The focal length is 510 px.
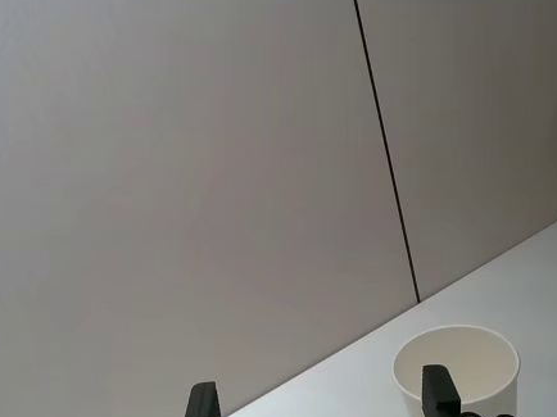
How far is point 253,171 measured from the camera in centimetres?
53.2

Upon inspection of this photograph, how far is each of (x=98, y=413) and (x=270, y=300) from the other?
0.693 ft

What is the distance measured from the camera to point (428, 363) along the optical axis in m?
0.393

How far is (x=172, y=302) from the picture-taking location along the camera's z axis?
517 mm

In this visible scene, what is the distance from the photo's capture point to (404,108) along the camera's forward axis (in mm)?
610

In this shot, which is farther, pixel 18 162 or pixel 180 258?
pixel 180 258

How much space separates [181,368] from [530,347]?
0.383m

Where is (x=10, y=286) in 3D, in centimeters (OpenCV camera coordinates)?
(-23.3, 6.9, 44.3)

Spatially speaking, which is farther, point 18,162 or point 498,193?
point 498,193

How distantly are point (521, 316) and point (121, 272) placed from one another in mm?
459

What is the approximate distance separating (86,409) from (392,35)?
518 millimetres

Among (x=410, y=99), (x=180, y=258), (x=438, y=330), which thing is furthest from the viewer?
(x=410, y=99)

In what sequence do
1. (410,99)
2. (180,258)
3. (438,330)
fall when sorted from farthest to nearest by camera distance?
1. (410,99)
2. (180,258)
3. (438,330)

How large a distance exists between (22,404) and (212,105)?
1.091ft

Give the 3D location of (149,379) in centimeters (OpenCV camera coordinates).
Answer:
(-13.4, 17.7, 52.0)

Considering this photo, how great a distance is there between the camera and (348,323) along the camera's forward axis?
63.1 centimetres

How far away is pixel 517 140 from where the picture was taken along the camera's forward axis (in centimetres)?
71.6

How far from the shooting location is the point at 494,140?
0.694 m

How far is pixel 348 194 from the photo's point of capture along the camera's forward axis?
59.5 centimetres

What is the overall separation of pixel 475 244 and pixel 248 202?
0.368 metres

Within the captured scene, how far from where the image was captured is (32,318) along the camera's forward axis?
456 millimetres

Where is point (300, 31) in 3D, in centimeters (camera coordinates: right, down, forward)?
(2.4, -18.2, 52.8)
